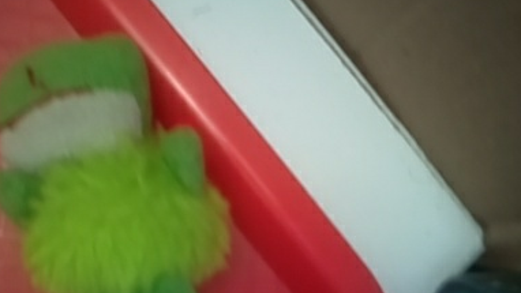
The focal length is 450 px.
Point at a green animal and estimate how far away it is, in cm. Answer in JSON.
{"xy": [113, 202], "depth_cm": 8.5}
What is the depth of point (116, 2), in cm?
10.4
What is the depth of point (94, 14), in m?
0.109
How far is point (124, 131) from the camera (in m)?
0.089
